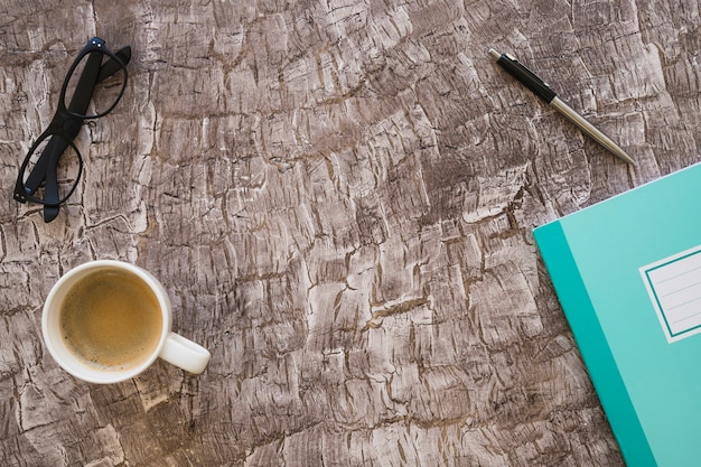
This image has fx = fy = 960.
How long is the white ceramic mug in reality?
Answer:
I'd guess 0.117 meters.
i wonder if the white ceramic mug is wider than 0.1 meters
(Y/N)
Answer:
N.
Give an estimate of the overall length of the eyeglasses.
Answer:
It's 0.121 meters long.
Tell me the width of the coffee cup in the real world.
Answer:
0.085 meters wide.
